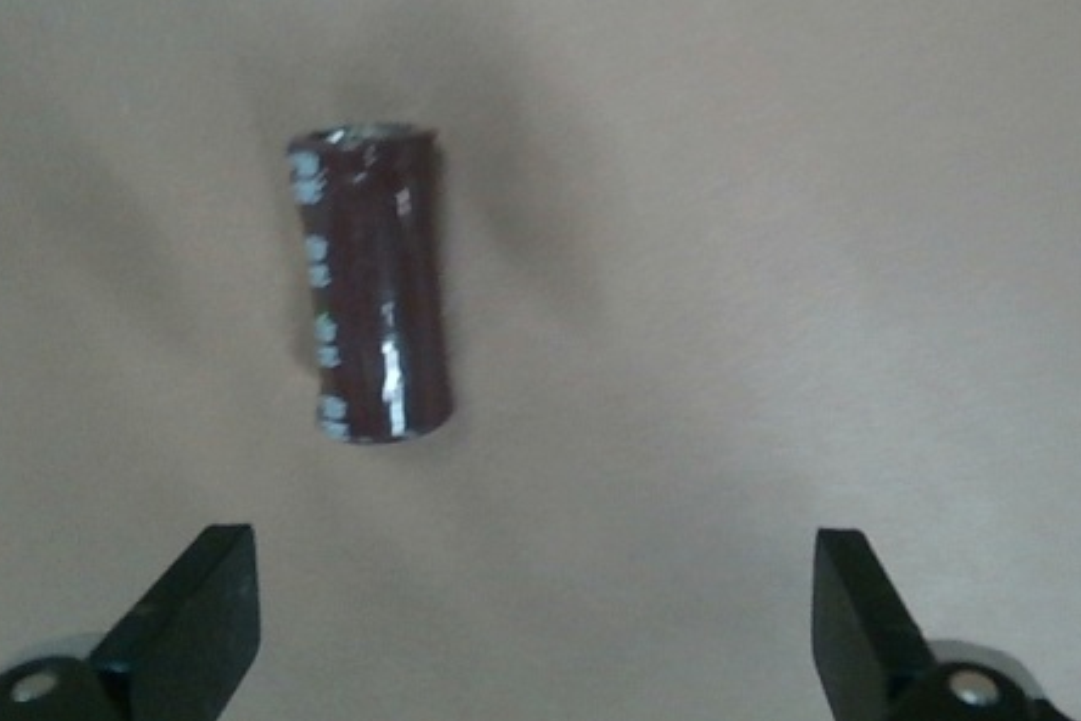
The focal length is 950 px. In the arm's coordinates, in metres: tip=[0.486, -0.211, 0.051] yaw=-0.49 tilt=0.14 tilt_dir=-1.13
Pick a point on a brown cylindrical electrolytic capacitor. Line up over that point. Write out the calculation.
Brown cylindrical electrolytic capacitor: at (361, 176)
Spot straight below the gripper: (523, 443)
Offset right in the image ≈ -0.030 m
Offset up in the image ≈ 0.068 m
Image right, in the arm's axes = (cos(yaw), sin(yaw)) = (cos(-0.49), sin(-0.49)) = (0.882, -0.471)
Image up, in the arm's axes = (-sin(yaw), cos(yaw)) = (0.471, 0.882)
Move = offset right × image right + offset up × image up = -0.030 × (0.882, -0.471) + 0.068 × (0.471, 0.882) = (0.006, 0.074) m
Goal = tip + move = (0.486, -0.211) + (0.006, 0.074) = (0.492, -0.137) m
Distance to move = √(0.006² + 0.074²) = 0.074 m
Lined up before the move (within 0.02 m)? 0.074 ≥ 0.02, so no
